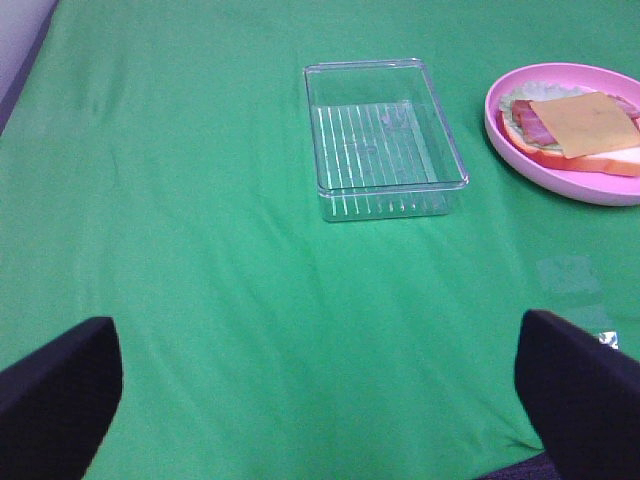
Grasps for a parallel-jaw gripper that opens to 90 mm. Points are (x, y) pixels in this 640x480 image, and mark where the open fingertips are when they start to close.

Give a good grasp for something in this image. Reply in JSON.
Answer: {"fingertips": [[414, 140], [456, 135]]}

